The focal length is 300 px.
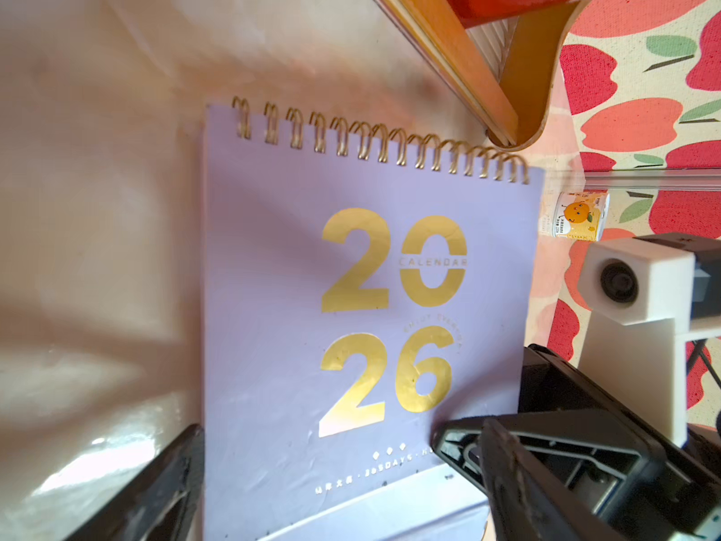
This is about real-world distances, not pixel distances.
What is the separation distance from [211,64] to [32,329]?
3.39 inches

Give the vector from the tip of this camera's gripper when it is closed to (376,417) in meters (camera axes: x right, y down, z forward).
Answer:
(0.013, 0.008, 0.031)

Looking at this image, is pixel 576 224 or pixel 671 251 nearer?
pixel 671 251

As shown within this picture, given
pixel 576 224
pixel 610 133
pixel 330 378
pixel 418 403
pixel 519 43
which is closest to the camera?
pixel 330 378

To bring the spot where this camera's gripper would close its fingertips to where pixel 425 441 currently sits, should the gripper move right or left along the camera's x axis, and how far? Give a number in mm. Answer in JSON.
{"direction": "right", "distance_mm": 36}

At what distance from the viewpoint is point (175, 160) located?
0.089 meters

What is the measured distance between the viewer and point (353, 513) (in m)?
0.129

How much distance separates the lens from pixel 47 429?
78 millimetres

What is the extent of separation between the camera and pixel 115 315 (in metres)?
0.085

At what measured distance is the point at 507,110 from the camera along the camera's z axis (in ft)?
0.741

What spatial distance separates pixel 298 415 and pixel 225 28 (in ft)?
0.409

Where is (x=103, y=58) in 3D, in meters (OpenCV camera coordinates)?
(-0.066, -0.051, 0.072)

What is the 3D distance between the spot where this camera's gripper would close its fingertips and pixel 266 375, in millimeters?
30

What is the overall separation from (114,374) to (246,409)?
41mm

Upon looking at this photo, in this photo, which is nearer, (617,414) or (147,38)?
(147,38)

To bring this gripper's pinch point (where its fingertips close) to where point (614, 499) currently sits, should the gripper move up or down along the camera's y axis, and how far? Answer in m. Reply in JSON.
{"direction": "down", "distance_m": 0.046}

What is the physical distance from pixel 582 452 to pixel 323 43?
0.650 ft

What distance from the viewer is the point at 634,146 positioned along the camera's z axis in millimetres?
638

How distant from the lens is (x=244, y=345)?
9.7 centimetres

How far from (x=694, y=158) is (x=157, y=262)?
0.925 metres

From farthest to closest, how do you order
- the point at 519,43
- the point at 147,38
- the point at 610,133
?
the point at 610,133, the point at 519,43, the point at 147,38

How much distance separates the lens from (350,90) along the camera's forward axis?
138mm

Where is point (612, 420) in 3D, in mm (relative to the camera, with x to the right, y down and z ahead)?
(113, 63, 146)

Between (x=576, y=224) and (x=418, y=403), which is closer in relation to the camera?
(x=418, y=403)

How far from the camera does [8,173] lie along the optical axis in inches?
2.49

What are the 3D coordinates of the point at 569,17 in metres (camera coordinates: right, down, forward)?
(0.154, -0.176, 0.232)
